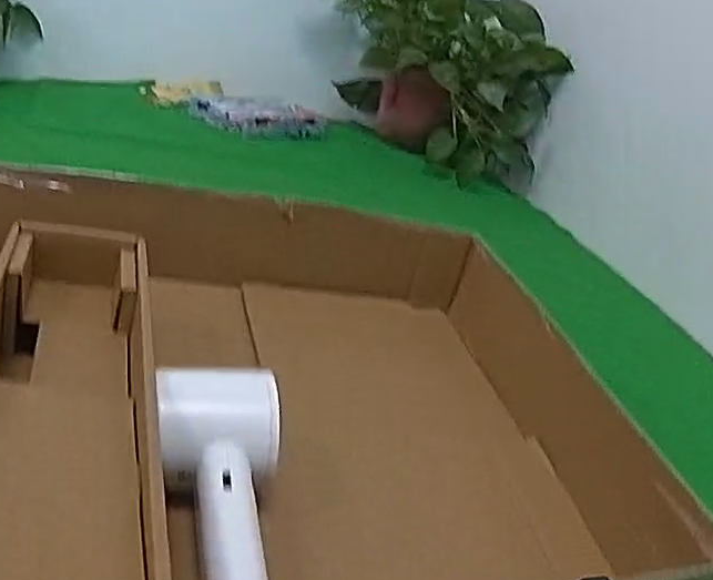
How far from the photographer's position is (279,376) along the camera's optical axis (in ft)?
1.415

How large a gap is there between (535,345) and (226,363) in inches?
8.50

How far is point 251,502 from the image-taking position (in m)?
0.297

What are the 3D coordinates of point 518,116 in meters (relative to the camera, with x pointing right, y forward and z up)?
(0.287, 1.161, 0.306)

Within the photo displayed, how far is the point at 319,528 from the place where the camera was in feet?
1.053

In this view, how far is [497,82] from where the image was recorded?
113.3 centimetres

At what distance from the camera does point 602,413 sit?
408mm

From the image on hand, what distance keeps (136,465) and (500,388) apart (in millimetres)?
301

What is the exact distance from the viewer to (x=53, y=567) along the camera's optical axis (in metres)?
0.200

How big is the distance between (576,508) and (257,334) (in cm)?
24.2

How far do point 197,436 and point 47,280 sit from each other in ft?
0.634

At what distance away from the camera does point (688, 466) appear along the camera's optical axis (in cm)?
47.4

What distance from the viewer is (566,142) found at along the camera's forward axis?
113.7 cm

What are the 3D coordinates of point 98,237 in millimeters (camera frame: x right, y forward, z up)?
(-170, 433, 37)

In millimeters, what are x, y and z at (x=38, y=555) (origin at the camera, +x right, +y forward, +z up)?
(-107, 202, -89)

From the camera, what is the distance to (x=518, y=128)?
3.806 feet

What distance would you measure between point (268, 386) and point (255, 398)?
0.011 meters
